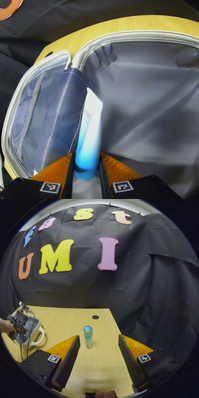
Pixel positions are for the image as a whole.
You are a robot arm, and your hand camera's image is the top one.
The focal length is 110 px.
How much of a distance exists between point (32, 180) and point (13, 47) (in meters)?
0.81

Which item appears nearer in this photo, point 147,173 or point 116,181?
point 116,181

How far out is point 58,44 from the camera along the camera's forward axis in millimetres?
425

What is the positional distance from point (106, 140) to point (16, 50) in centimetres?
81.3

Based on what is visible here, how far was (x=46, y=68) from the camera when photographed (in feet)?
0.75

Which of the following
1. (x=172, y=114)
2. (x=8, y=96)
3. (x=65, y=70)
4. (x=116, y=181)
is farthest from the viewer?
(x=8, y=96)

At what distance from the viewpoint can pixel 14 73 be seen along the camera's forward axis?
59.7 centimetres

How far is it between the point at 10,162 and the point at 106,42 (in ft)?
1.06

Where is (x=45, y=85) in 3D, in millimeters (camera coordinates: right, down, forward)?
(-114, -37, 211)

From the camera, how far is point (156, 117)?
125mm

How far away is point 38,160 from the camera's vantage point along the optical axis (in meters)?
0.10

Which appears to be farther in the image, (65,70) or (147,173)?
(65,70)

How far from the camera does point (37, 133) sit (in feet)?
0.54

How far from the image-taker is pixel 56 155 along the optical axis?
0.11 metres

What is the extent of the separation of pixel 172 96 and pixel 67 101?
137mm

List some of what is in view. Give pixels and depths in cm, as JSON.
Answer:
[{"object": "white-and-blue tube", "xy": [89, 133], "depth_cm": 10.5}, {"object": "open suitcase", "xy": [163, 120], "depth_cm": 11.9}]

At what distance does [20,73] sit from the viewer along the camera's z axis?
24.92 inches

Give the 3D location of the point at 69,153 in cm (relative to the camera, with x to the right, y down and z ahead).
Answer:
(-3.6, 7.7, 11.9)
